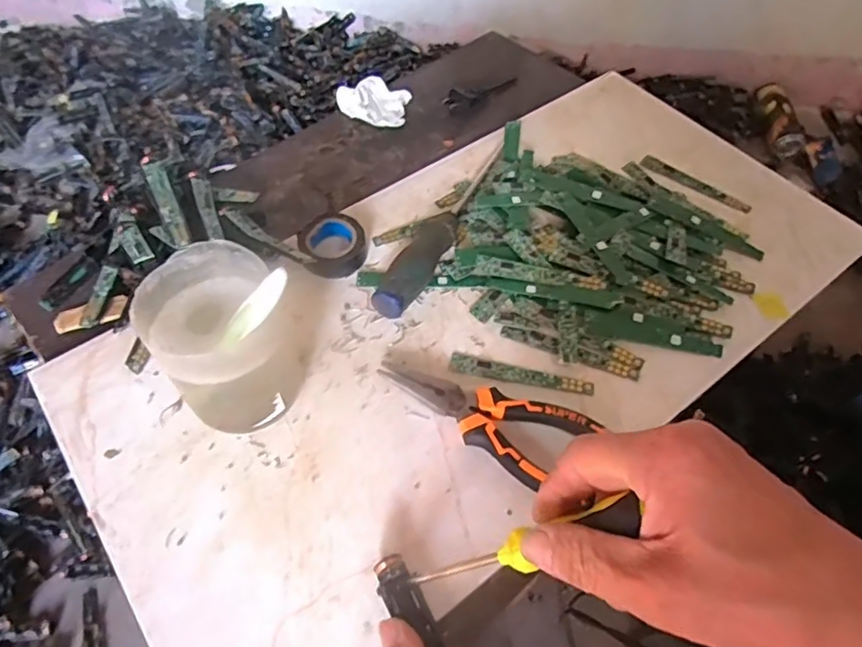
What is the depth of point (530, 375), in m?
0.412
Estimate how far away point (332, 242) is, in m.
0.455
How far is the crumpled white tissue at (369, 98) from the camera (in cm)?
58.7
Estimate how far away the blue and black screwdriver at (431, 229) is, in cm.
47.1
